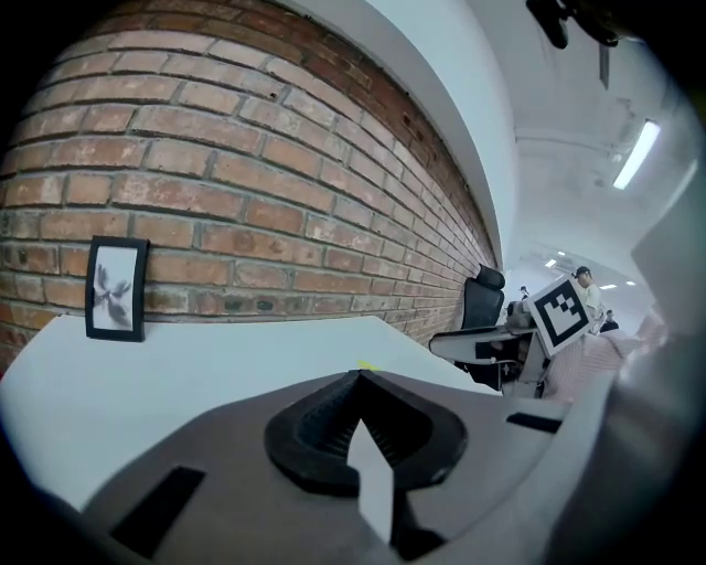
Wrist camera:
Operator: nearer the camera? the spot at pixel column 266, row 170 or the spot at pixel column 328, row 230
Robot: The spot at pixel column 266, row 170
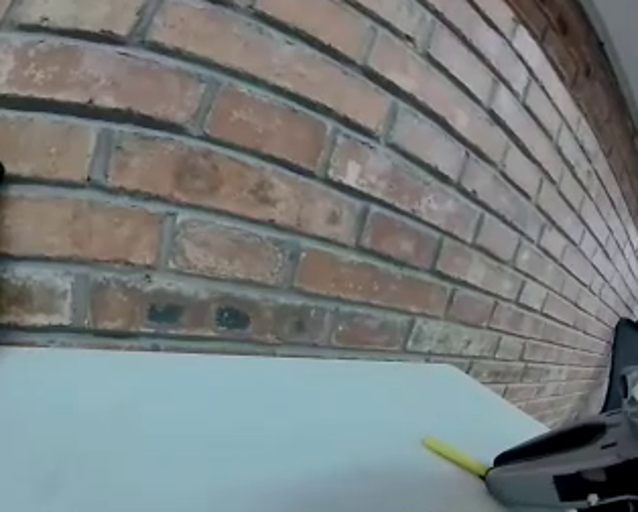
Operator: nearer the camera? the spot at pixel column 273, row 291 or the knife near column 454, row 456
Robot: The knife near column 454, row 456
